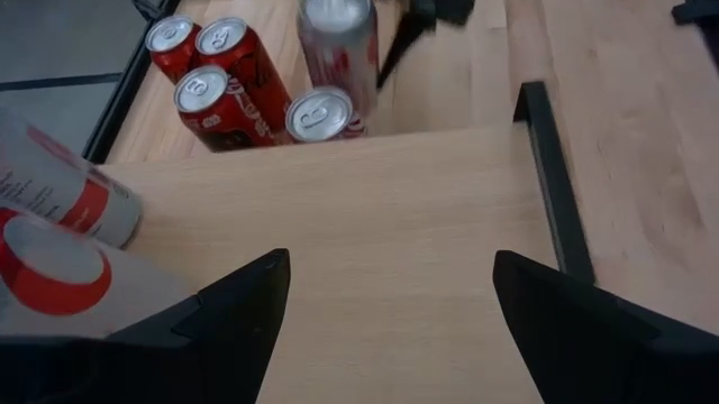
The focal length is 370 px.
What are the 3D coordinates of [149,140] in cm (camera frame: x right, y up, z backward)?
(-28.6, 8.7, -48.7)

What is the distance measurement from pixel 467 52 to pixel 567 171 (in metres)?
0.337

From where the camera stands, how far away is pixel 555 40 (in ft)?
1.414

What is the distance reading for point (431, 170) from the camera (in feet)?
0.715

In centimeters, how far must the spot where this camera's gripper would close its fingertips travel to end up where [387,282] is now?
8.7

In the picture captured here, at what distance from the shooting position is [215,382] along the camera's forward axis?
64 millimetres

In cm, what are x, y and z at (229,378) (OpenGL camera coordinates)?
(-2.5, -3.3, -6.9)

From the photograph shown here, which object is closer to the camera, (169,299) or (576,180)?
(169,299)

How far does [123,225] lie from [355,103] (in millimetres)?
206

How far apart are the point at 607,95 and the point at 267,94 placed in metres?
0.362

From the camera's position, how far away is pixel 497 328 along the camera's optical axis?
0.174 meters

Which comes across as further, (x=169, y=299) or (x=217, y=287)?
(x=169, y=299)

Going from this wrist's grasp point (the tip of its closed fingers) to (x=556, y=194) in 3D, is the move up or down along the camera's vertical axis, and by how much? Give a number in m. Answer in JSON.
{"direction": "up", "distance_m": 0.024}

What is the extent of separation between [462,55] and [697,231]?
29.9 cm

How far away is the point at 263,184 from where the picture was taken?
23.7 cm

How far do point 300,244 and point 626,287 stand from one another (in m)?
0.275

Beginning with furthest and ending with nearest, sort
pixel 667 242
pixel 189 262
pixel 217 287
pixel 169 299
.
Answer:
pixel 667 242, pixel 189 262, pixel 169 299, pixel 217 287

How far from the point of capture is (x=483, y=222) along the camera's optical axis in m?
0.197

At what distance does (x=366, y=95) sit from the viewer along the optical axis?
33.1 centimetres

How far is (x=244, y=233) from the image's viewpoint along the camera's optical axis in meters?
0.224

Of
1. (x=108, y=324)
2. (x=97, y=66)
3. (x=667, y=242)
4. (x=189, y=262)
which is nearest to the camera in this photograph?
(x=108, y=324)

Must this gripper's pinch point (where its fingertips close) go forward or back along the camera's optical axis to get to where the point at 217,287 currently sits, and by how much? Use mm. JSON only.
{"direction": "back", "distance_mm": 33}

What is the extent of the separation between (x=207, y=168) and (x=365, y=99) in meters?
0.154

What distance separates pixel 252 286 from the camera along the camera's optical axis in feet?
0.257

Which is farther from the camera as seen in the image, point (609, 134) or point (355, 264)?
point (609, 134)

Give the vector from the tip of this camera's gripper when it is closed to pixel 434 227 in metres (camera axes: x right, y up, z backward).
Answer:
(0.030, 0.007, -0.093)

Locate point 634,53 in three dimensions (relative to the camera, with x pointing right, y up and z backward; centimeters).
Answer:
(30.5, 17.0, -40.2)
